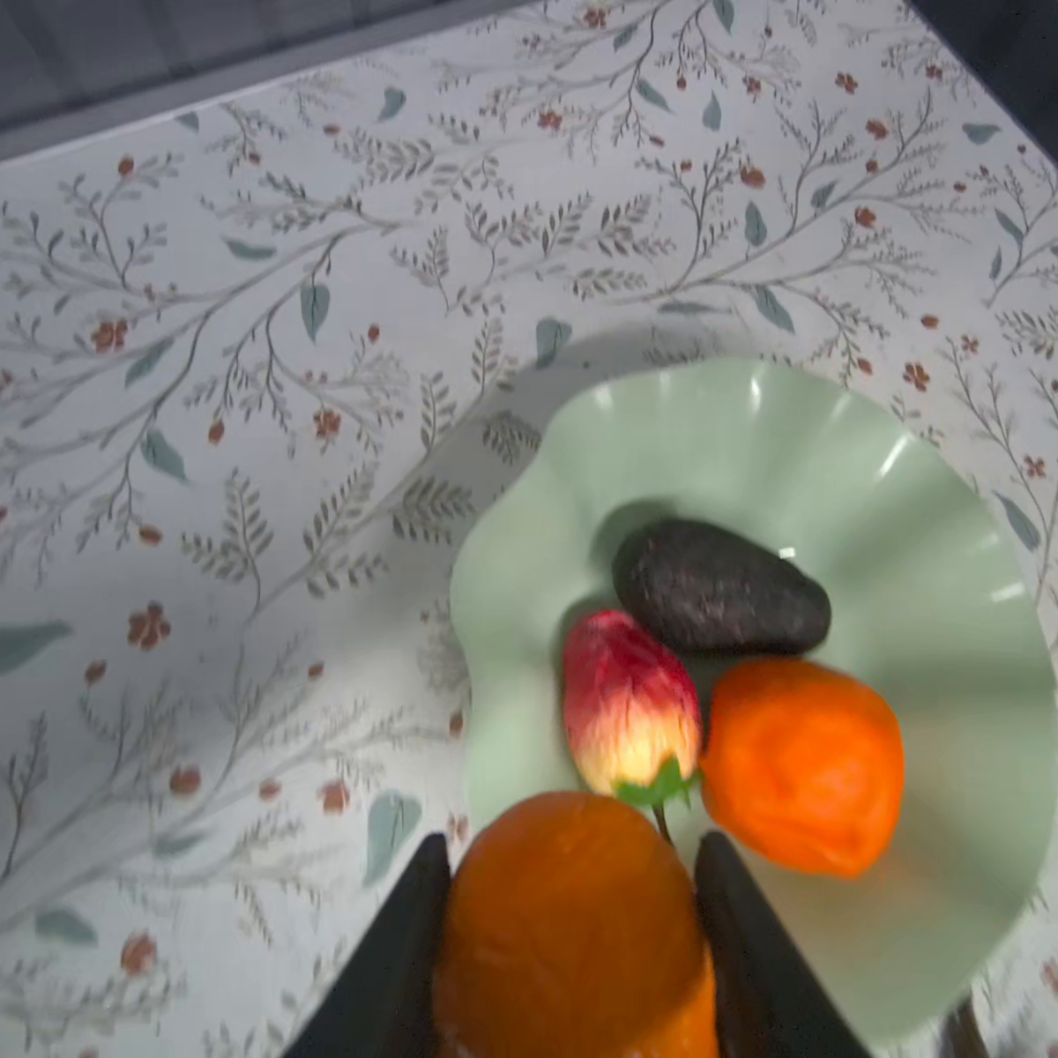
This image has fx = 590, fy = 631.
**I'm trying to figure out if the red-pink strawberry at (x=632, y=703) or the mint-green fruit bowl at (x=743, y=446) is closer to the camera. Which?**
the red-pink strawberry

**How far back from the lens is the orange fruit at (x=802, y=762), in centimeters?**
approximately 19 cm

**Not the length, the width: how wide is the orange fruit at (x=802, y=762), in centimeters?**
approximately 6 cm

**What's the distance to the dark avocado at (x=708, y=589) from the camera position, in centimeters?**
approximately 23 cm

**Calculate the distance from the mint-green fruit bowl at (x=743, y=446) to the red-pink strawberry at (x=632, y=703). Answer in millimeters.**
approximately 122 mm

